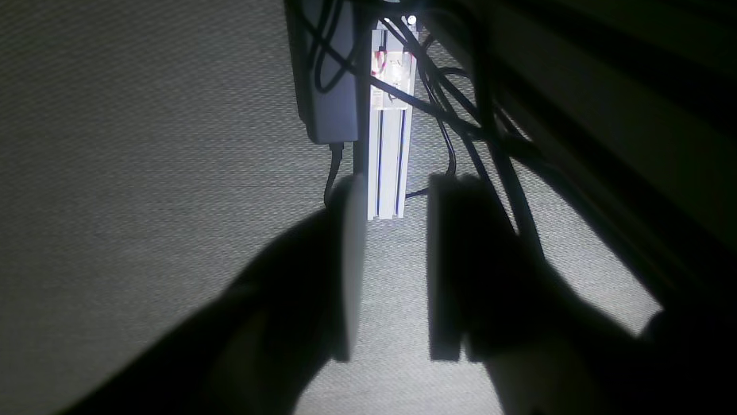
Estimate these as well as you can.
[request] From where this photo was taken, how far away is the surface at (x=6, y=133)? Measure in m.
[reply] 0.601m.
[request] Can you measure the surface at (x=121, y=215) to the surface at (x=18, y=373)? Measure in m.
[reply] 0.462m.
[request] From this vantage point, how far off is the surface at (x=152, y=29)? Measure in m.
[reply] 0.549m.
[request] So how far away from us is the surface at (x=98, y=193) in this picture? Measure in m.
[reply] 0.667m.
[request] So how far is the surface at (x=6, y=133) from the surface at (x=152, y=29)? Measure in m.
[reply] 0.244m.
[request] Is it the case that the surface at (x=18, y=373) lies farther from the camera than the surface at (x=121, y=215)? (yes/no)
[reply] Yes.
